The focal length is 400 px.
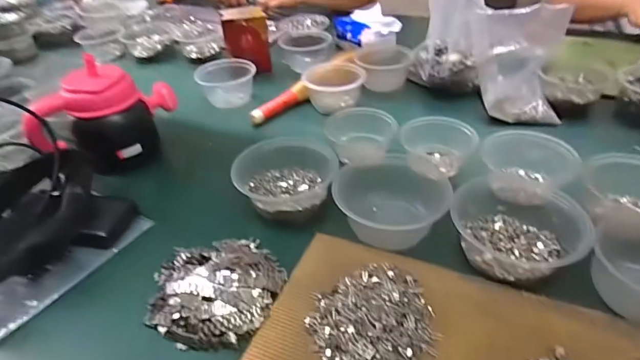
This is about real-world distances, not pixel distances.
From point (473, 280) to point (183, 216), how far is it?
1.566 feet

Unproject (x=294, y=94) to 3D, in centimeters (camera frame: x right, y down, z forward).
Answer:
(-4.8, -15.9, 75.0)

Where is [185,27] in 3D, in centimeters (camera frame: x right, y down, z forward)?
(-36.8, -41.6, 110.1)

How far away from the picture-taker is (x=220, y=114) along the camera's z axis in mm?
762

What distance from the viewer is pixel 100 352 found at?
1.783 feet

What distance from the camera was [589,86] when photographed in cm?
66.7

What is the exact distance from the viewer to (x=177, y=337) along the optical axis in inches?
15.62

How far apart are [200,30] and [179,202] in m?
0.608

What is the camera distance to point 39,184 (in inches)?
21.35

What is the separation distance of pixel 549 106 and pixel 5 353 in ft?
2.647

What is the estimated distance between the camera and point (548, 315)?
1.292ft

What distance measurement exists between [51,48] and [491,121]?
3.609 feet

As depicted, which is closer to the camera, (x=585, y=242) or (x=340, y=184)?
(x=585, y=242)

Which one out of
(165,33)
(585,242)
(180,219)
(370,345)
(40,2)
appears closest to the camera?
(370,345)

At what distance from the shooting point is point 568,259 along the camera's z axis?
402 millimetres

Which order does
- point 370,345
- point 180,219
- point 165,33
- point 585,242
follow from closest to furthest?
point 370,345
point 585,242
point 180,219
point 165,33

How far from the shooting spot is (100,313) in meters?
0.529

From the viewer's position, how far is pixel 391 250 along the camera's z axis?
1.580 ft

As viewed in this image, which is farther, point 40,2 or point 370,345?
point 40,2

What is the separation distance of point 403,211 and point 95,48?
871 millimetres

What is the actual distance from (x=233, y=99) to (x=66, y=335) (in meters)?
0.479

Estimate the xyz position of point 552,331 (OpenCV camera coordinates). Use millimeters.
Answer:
(219, 143, 381)

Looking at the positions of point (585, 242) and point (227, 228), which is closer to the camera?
point (585, 242)
